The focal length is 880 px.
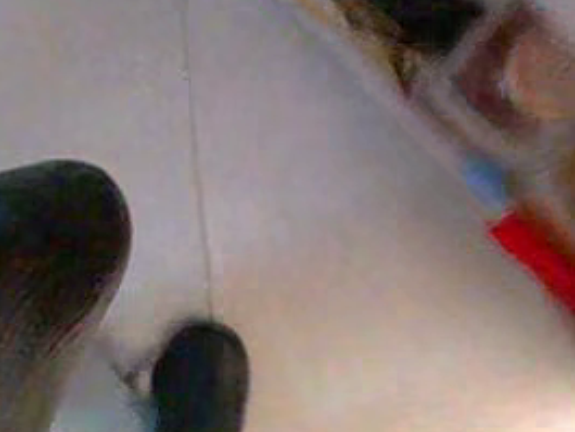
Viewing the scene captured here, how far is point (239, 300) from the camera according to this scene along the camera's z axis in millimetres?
658

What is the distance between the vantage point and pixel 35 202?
0.088 meters

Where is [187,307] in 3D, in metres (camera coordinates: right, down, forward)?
(-0.073, 0.065, 0.662)

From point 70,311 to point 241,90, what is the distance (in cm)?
56.4

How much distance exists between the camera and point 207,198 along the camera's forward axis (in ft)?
2.152

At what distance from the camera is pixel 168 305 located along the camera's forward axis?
66.2 cm

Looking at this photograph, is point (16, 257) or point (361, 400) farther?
point (361, 400)

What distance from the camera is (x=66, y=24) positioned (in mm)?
652

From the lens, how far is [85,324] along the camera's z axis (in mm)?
98

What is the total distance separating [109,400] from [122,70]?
0.243m

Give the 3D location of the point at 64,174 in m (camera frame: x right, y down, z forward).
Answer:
(-0.024, -0.005, 0.096)

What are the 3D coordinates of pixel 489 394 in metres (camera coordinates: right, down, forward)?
(0.146, 0.126, 0.644)

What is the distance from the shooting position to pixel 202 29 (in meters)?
0.645

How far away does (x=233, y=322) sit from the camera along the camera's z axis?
661 millimetres

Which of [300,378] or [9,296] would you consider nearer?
[9,296]

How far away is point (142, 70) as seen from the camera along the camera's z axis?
651mm

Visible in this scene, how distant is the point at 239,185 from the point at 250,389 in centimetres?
14.9

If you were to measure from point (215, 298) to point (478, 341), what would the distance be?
194 mm

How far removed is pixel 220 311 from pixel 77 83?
200mm

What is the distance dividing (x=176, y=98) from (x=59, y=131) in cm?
9.1
